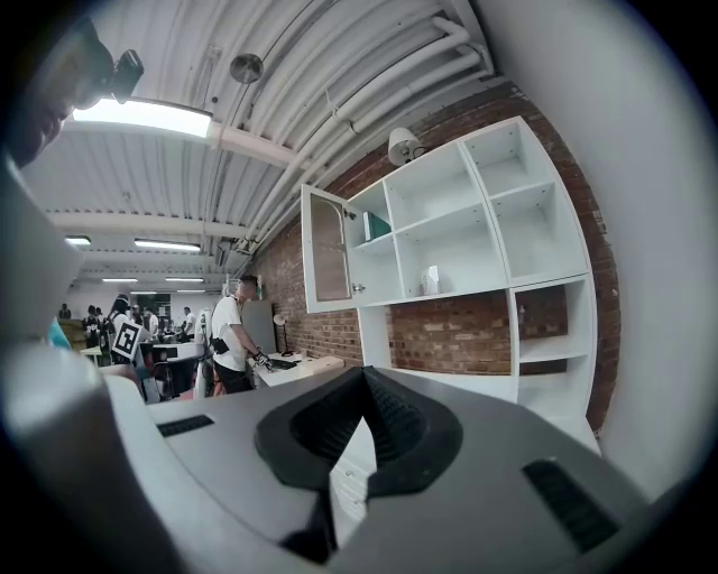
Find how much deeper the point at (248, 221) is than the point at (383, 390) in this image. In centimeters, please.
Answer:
about 256.4 cm
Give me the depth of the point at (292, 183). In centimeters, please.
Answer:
about 164.5 cm
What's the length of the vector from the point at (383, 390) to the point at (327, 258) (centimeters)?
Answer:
about 77.8 cm
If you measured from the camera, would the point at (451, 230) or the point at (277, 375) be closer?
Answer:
the point at (451, 230)
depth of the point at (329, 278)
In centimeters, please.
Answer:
about 80.5 cm
